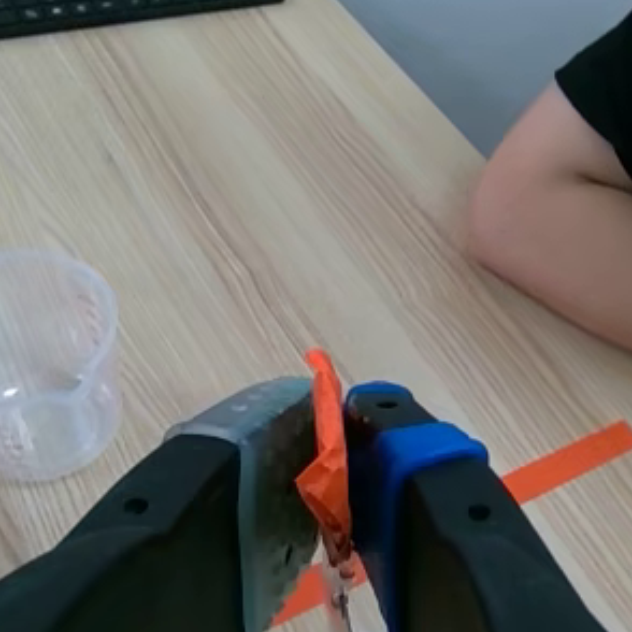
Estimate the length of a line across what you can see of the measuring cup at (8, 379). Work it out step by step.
Actual size ≈ 10.9 cm
Endpoints: (8, 252), (8, 476)
Size in pixels = 476 - 252 = 224 px
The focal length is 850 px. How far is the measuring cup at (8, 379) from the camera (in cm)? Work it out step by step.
Distance from the camera = focal length * actual size / size in pixels = 850 * 10.9 / 224 = 41.4 cm
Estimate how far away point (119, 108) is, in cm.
61.4
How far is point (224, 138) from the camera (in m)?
0.613
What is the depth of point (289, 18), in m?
0.719
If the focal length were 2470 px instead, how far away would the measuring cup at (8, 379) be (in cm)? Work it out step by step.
Distance from the camera = focal length * actual size / size in pixels = 2470 * 10.9 / 224 = 120.2 cm
